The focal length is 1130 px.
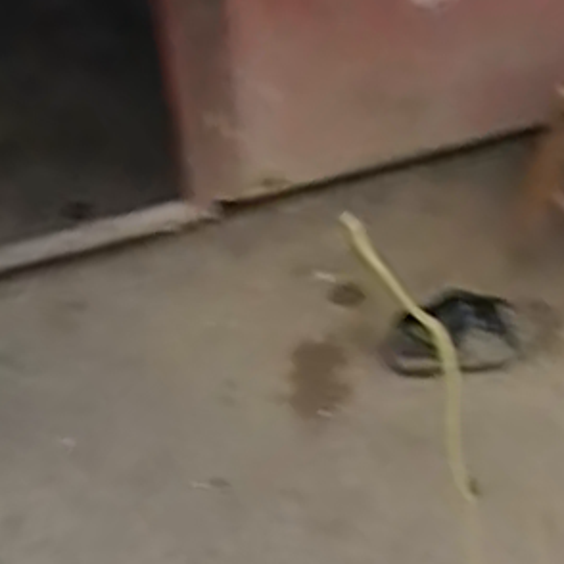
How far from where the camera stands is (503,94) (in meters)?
1.76

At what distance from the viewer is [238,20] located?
5.140ft

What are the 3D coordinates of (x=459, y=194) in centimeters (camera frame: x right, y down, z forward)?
(27.1, -13.2, 173.8)

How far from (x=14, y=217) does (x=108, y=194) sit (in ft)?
0.50

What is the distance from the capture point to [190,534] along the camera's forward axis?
144.6cm

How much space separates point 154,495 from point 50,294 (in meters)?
0.37

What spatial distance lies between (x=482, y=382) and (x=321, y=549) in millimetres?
318

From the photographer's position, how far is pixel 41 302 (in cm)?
166.0

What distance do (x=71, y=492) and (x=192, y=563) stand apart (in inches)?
7.00

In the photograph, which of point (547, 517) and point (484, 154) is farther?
point (484, 154)

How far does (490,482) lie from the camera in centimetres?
143.6

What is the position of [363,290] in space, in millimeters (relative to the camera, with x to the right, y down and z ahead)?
(119, 13, 1650)

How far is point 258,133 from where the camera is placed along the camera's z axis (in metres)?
1.69

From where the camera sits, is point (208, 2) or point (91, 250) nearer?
point (208, 2)

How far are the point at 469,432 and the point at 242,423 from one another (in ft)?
1.01

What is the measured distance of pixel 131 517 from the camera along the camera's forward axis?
1447mm

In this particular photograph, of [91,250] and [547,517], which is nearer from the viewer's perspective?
[547,517]

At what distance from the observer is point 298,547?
1.42 meters

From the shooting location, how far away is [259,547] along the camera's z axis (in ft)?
4.67

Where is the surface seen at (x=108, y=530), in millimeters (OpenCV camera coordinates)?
(-222, 317, 1441)

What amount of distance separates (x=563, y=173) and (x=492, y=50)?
0.748ft
